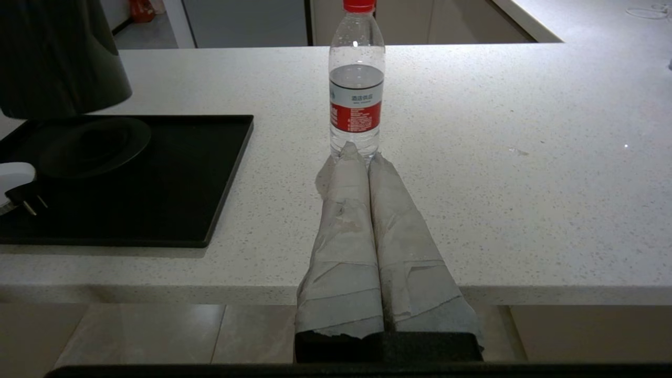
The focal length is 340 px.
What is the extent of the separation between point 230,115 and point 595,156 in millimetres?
515

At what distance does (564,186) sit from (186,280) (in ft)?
1.424

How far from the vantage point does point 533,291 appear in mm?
309

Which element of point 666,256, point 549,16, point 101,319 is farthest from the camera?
point 101,319

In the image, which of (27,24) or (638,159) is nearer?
(27,24)

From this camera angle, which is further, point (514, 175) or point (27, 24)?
point (514, 175)

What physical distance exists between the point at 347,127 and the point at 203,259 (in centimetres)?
21.2

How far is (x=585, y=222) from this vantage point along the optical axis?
35.6 centimetres

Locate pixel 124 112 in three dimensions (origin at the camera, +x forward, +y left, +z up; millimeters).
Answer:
(564, 352, 129)

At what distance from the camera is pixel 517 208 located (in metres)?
0.374

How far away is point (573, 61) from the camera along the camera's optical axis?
0.642 meters

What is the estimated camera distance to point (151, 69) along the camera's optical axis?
0.675m

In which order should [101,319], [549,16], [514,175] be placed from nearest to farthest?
[514,175]
[549,16]
[101,319]

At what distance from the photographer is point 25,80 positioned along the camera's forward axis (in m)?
0.349

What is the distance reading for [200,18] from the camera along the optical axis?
174.9cm

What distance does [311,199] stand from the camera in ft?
1.314

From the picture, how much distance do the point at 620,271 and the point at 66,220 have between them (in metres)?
0.588

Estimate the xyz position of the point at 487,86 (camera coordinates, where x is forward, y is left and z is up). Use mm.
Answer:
(580, -266, 179)

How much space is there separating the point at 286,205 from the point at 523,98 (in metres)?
0.429

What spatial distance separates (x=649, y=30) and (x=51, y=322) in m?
1.859

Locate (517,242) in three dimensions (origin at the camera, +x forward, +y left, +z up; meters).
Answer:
(0.341, -0.188, -0.054)

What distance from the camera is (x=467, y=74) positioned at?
24.25 inches

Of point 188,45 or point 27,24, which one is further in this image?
point 188,45
